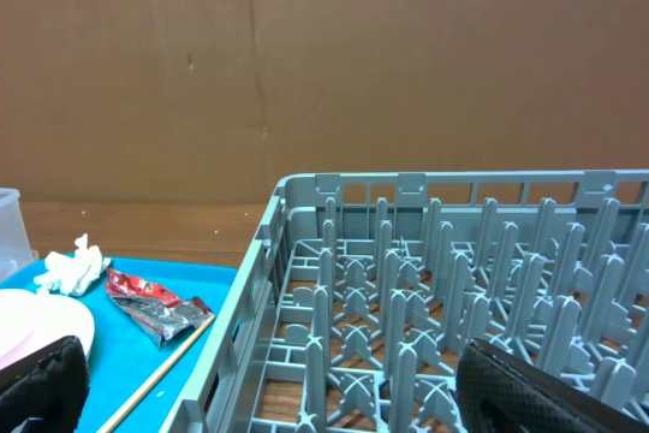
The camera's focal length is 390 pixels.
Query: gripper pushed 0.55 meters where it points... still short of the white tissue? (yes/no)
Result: No
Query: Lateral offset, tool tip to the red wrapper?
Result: Left by 0.101 meters
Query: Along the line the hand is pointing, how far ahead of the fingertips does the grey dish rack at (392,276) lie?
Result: Roughly 0.195 meters
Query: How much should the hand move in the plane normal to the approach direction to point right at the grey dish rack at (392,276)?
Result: Right by 0.097 meters and down by 0.105 meters
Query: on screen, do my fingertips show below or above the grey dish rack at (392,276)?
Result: Below
